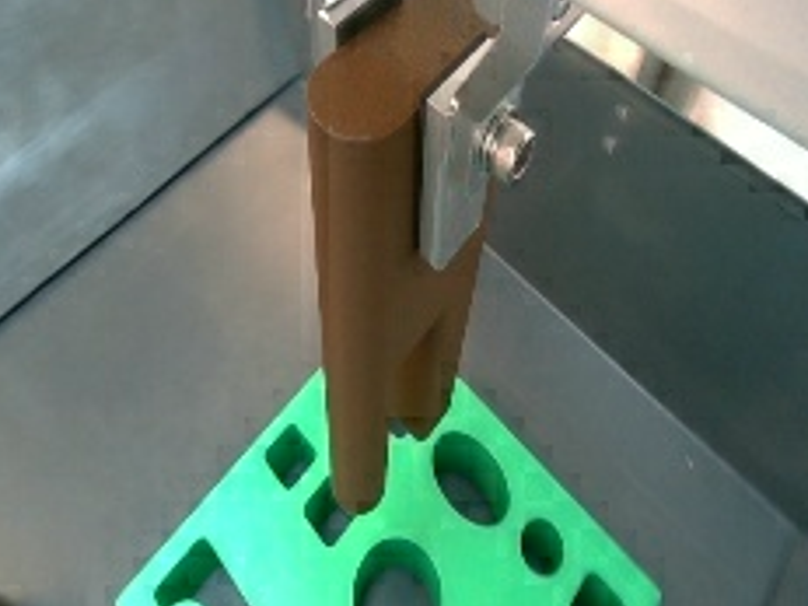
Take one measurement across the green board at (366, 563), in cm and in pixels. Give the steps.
True size ≈ 29.0 cm
Edges: (152, 563), (631, 563)
Size in pixels = 631 - 152 = 479 px
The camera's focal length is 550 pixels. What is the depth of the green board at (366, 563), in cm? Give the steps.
Depth = focal length · true size / size in pixels = 550 · 29.0 / 479 = 33.3 cm
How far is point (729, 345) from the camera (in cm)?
37.0
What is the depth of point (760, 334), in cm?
35.2
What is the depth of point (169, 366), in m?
0.443
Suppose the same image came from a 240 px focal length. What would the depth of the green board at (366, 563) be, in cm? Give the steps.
Depth = focal length · true size / size in pixels = 240 · 29.0 / 479 = 14.5 cm
